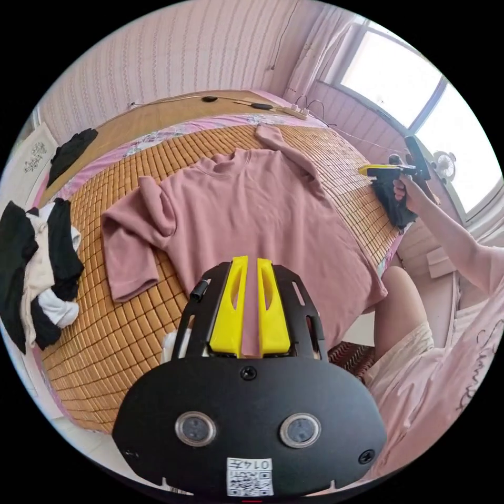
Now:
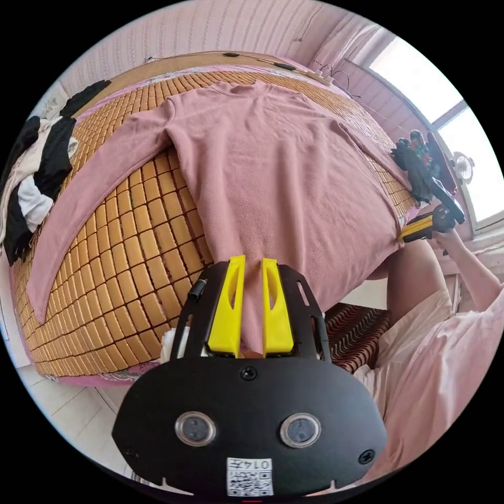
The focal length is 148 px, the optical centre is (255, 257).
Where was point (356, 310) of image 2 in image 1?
[348, 347]
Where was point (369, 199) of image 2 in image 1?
[346, 263]
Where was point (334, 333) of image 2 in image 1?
hidden
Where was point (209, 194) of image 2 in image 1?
hidden
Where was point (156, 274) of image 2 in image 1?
hidden
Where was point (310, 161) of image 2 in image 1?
[290, 250]
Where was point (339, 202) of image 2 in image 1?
[317, 283]
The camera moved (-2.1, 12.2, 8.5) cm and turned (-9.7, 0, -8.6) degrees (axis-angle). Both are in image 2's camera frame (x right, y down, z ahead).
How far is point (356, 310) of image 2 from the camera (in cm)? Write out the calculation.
Match in image 1: (348, 347)
Lens distortion: too large to triangulate
Depth ≈ 37.0 cm
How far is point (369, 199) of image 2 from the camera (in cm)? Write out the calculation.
Match in image 1: (346, 263)
Lens distortion: too large to triangulate
Depth ≈ 25.7 cm
